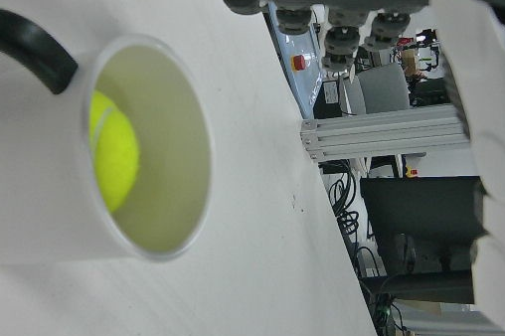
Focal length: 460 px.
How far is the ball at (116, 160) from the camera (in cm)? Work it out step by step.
True size ≈ 5.4 cm
Endpoints: (107, 98), (123, 202)
Size in pixels = √((123 − 107)² + (202 − 98)²) = 105 px
Depth = focal length × true size ÷ size in pixels = 460 × 5.4 ÷ 105 = 23.7 cm
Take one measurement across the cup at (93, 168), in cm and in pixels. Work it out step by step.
True size ≈ 8.0 cm
Endpoints: (93, 53), (93, 257)
Size in pixels = 257 − 53 = 204 px
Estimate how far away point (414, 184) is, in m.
1.144
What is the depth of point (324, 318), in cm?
70.9
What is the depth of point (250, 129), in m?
0.512
